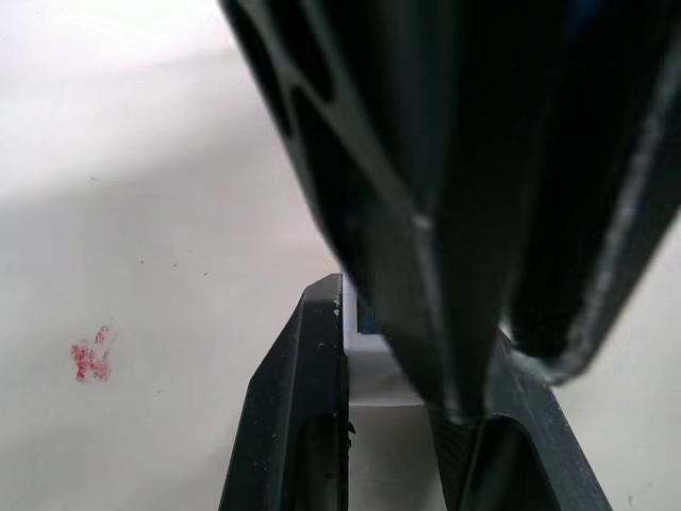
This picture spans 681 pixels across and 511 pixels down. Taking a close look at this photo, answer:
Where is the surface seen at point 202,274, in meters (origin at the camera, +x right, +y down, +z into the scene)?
(-0.037, 0.005, 0.112)

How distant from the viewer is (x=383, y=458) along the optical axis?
0.280ft

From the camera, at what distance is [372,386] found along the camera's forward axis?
0.079 m

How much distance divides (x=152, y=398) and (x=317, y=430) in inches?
2.23

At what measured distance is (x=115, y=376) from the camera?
102mm

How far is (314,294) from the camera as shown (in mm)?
81

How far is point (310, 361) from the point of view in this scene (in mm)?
67

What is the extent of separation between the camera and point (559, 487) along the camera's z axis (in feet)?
0.177

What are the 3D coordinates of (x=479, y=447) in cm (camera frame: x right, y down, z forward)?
(2.1, 2.9, 6.3)

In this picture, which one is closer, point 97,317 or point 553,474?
point 553,474

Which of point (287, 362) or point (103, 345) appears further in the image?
point (103, 345)

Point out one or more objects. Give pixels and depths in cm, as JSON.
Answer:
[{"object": "white coupler", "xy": [367, 368], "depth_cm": 7.5}]

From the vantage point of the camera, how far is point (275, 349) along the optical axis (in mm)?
71

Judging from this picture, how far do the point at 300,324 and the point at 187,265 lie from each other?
0.175ft

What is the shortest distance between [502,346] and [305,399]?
3.4cm

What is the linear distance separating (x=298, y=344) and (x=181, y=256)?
0.195ft

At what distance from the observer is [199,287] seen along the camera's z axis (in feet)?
0.364
